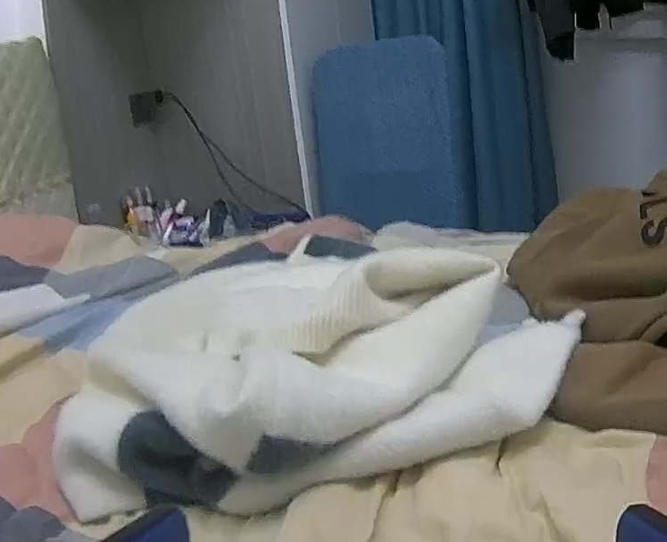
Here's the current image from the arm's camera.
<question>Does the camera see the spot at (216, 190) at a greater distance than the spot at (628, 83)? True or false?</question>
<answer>false</answer>
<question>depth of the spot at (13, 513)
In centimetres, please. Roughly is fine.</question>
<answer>46 cm</answer>
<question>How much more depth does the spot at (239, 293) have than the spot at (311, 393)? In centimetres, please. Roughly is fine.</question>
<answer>16 cm</answer>
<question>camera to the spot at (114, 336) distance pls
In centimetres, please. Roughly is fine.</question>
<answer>64 cm</answer>
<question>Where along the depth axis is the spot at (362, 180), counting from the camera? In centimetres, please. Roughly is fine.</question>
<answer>179 cm</answer>
